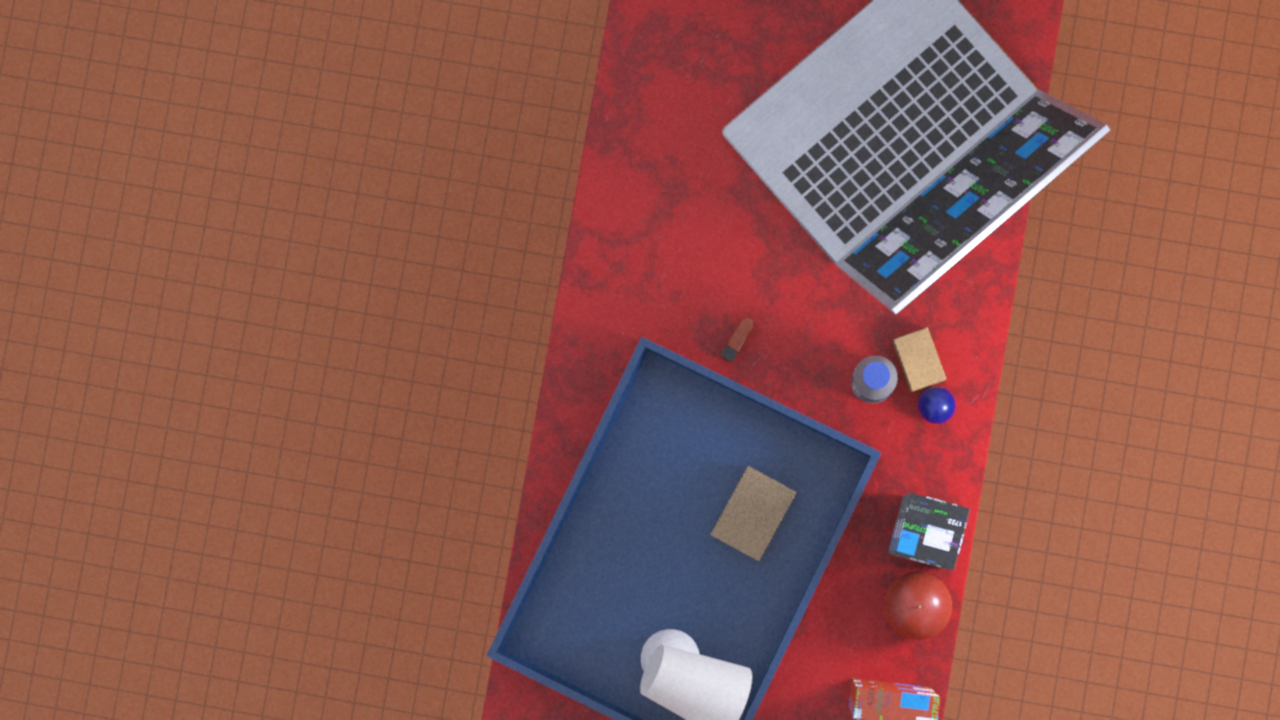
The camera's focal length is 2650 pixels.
How far off is the ball @ <936, 405> from whoever took this picture? -> 3.00 m.
Let me check the distance from the box @ <892, 701> to the ball @ <936, 405>. -> 0.36 m.
Where along the depth axis is the laptop @ <907, 142>, counting from the camera? -> 3.06 m.
What is the true 3D distance from pixel <786, 554> to the laptop @ <907, 142>? -> 0.49 m.
How far do you reckon pixel <601, 540> is from pixel <1030, 26>? -> 0.77 m.
What's the range from the camera to pixel <877, 272>? -> 2.96 m.
How far off is pixel <601, 540> from whoever took this picture? -> 3.05 m.
